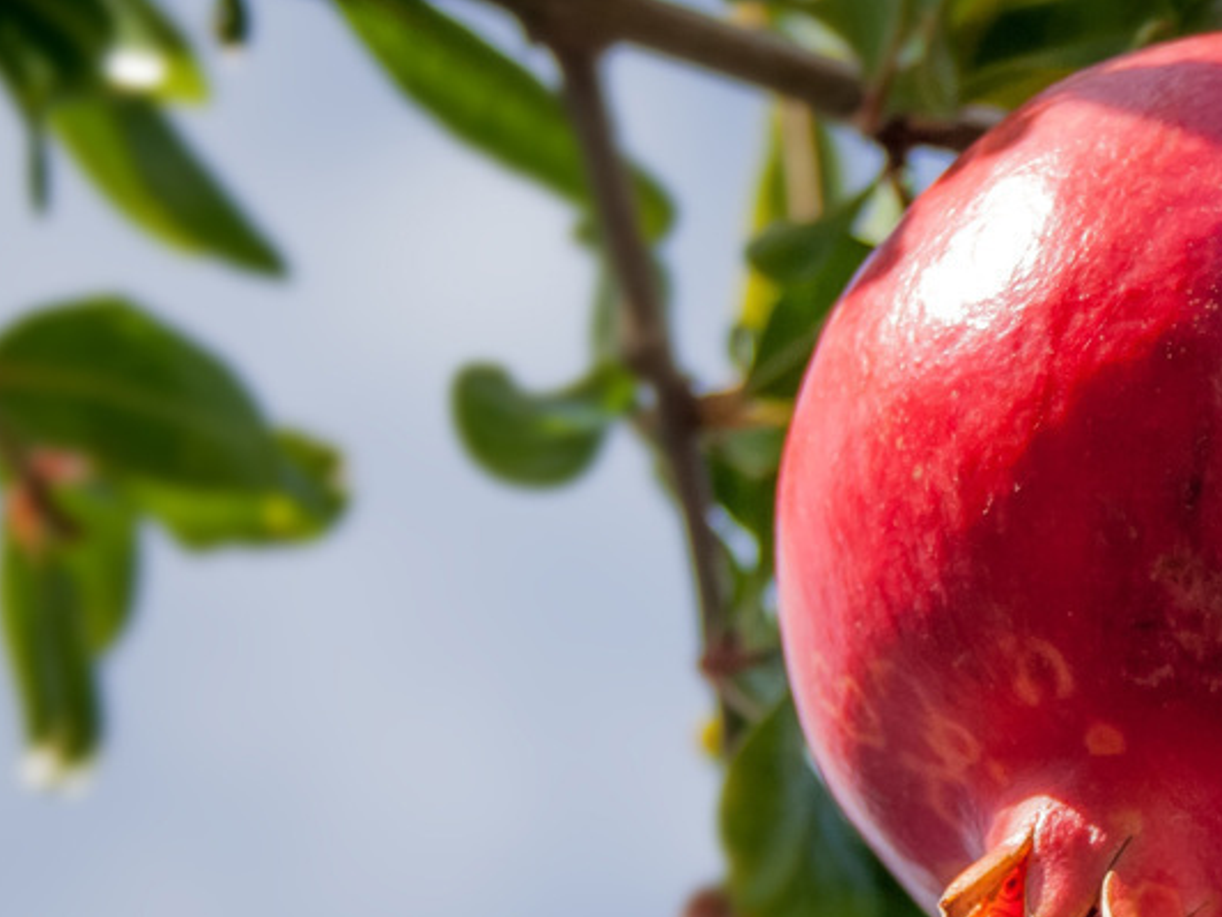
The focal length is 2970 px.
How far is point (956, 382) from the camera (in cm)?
21.6
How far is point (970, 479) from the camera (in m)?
0.214
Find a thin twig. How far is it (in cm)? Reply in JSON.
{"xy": [651, 341], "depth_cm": 33.5}
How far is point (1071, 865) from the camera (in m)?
0.212
